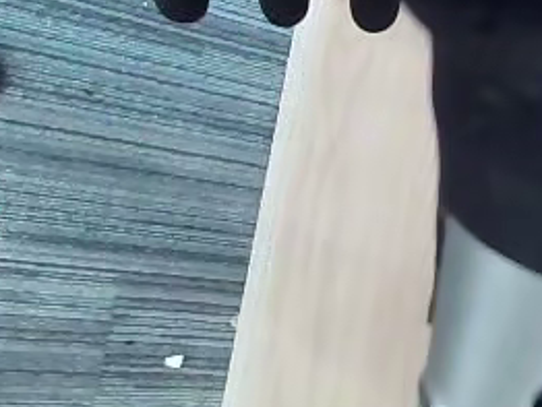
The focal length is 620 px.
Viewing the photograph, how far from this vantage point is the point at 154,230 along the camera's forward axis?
60.6 cm

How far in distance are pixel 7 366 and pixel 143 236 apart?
0.148 m

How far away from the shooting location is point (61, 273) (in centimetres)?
58.6

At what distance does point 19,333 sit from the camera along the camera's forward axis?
0.583 meters

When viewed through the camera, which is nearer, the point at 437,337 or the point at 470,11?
the point at 470,11

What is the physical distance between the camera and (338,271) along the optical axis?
1.952 feet

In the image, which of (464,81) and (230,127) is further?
(230,127)

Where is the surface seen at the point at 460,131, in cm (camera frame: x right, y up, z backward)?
(1.6, 0.6, -5.1)

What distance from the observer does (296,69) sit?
598 millimetres

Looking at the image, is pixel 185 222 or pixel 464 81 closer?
pixel 464 81

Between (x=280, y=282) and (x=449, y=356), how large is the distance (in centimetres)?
51.7

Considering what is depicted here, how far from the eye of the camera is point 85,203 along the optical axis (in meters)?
0.585

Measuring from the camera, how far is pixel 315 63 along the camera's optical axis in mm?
574

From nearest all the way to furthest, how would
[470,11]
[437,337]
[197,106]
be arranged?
1. [470,11]
2. [437,337]
3. [197,106]

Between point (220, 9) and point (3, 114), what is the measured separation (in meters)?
0.210

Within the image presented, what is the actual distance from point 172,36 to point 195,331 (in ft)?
0.920

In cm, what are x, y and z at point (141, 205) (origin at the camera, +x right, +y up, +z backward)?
(-11.6, 0.0, -60.0)

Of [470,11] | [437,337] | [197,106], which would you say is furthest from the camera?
[197,106]

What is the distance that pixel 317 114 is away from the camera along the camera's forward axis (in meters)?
0.573

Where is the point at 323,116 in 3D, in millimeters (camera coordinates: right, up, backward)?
(49, 81, -574)

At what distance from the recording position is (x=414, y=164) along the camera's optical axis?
606 millimetres

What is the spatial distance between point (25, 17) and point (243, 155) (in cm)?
22.4

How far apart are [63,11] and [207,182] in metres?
0.199
